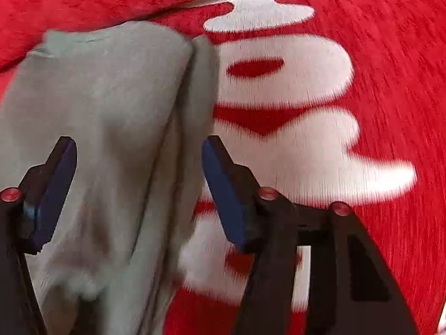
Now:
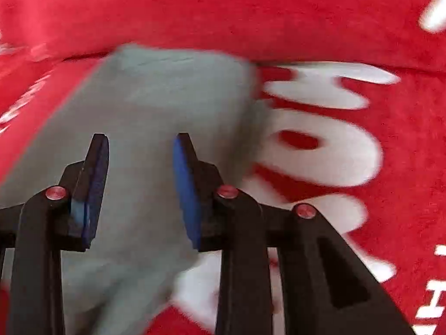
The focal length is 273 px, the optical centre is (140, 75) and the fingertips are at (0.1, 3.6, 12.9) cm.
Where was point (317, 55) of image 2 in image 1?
out of view
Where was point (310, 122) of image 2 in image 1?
[260, 46]
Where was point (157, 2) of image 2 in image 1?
out of view
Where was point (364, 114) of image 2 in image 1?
[317, 21]
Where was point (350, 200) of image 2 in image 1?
[333, 111]
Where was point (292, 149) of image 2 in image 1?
[249, 79]
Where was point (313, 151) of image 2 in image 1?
[274, 74]
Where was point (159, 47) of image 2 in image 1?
[77, 25]
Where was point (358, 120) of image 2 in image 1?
[313, 28]
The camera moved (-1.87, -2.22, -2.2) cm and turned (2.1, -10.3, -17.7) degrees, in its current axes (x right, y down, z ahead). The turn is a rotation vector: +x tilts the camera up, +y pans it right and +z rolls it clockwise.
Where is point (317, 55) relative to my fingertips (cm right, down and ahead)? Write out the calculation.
Same point in image 1: out of view, so can't triangulate
Estimated depth ≈ 22.0 cm
Right of the camera ≈ 17.0 cm
Down from the camera ≈ -1.9 cm
Offset = (right, down, depth) - fingertips = (17.0, -1.9, 22.0) - (0.1, 3.6, 12.9) = (16.9, -5.5, 9.1) cm
Between the fingers? no
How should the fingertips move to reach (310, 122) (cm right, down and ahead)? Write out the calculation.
Same point in image 1: (260, 46)
Lens distortion: too large to triangulate
Estimated depth ≈ 21.1 cm
Right of the camera ≈ 15.5 cm
Down from the camera ≈ 4.3 cm
Offset = (right, down, depth) - fingertips = (15.5, 4.3, 21.1) - (0.1, 3.6, 12.9) = (15.4, 0.7, 8.2) cm
Between the fingers? no
